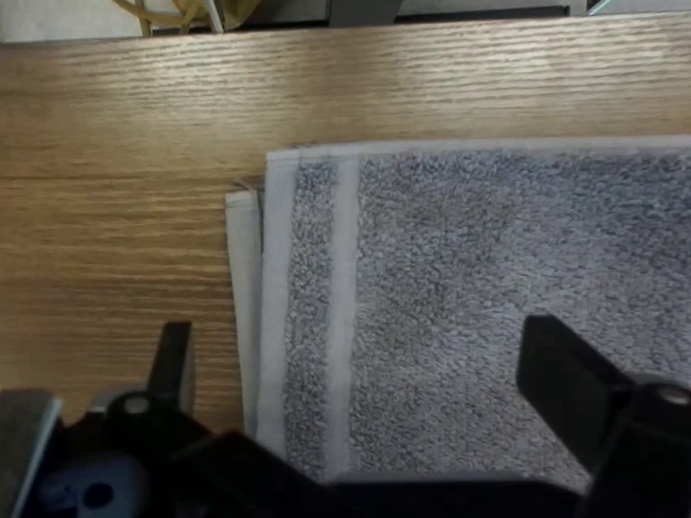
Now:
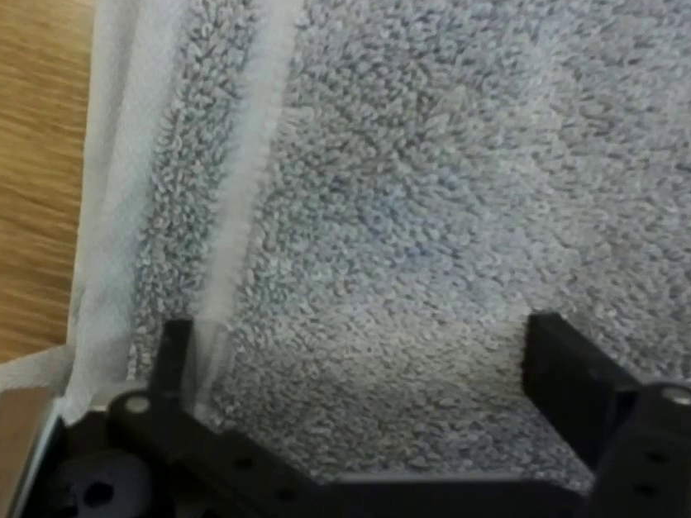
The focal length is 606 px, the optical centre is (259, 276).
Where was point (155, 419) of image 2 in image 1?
on the gripper
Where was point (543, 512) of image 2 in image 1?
on the gripper
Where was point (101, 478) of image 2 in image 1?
on the gripper
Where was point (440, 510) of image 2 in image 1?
on the gripper
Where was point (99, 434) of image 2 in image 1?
on the gripper
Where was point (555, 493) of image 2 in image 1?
on the gripper
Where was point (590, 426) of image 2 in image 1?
on the gripper
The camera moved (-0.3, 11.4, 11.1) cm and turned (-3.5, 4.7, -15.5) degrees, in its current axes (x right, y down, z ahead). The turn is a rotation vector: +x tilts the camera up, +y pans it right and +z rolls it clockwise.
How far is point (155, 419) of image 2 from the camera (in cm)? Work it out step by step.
Same point in image 1: it moves with the camera, so can't triangulate
Depth ≈ 10.9 cm
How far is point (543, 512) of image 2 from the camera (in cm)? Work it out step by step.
Same point in image 1: it moves with the camera, so can't triangulate
Depth ≈ 8.8 cm
